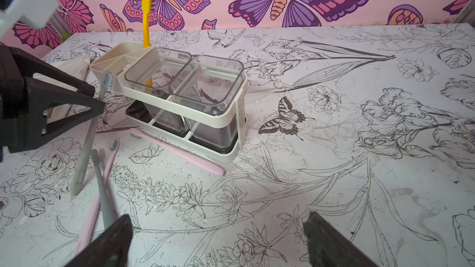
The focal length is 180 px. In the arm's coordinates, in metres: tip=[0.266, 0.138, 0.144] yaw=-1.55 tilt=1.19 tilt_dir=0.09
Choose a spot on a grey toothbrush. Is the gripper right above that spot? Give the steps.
Grey toothbrush: at (109, 78)
Where the gripper would land: (239, 258)
Error right in the image ≈ -0.152 m
Error up in the image ≈ 0.175 m
Image right, in the arm's axes = (cos(yaw), sin(yaw)) = (cos(-1.55), sin(-1.55)) = (0.021, -1.000)
Image up, in the arm's axes = (-sin(yaw), cos(yaw)) = (1.000, 0.021)
Move = error right × image right + error up × image up = -0.152 × (0.021, -1.000) + 0.175 × (1.000, 0.021) = (0.172, 0.156) m
New position = tip + move = (0.266, 0.138) + (0.172, 0.156) = (0.438, 0.294) m
Distance to move = √(0.172² + 0.156²) = 0.232 m
Lined up (within 0.02 m)? 0.232 ≥ 0.02, so no
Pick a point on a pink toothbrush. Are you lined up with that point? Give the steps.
Pink toothbrush: at (197, 161)
Where the gripper would land: (239, 258)
Error right in the image ≈ -0.053 m
Error up in the image ≈ 0.109 m
Image right, in the arm's axes = (cos(yaw), sin(yaw)) = (cos(-1.55), sin(-1.55)) = (0.021, -1.000)
Image up, in the arm's axes = (-sin(yaw), cos(yaw)) = (1.000, 0.021)
Move = error right × image right + error up × image up = -0.053 × (0.021, -1.000) + 0.109 × (1.000, 0.021) = (0.108, 0.055) m
New position = tip + move = (0.266, 0.138) + (0.108, 0.055) = (0.374, 0.193) m
Distance to move = √(0.108² + 0.055²) = 0.121 m
Lined up (within 0.02 m)? 0.121 ≥ 0.02, so no
